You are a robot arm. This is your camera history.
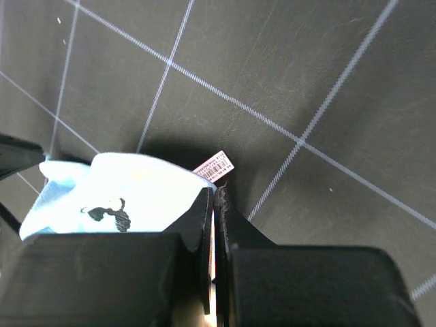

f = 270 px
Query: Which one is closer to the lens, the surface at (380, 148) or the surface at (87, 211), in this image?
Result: the surface at (380, 148)
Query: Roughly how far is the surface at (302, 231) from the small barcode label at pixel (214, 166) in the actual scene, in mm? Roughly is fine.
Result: 75 mm
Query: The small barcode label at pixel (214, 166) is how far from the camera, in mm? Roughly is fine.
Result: 195 mm
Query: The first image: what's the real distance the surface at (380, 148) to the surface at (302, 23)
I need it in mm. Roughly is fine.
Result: 82 mm
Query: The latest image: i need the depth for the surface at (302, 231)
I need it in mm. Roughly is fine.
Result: 178 mm
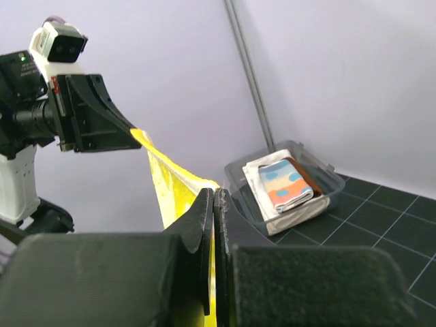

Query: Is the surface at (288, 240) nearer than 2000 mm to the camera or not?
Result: yes
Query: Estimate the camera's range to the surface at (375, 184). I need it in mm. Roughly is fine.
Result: 833 mm
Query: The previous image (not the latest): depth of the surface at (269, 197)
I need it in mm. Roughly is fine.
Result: 183 mm
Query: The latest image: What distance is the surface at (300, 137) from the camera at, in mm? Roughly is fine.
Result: 1041 mm
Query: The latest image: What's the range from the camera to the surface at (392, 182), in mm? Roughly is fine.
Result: 806 mm
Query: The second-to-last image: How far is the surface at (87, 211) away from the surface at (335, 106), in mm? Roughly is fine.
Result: 192 mm
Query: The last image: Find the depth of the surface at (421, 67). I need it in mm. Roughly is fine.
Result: 599 mm
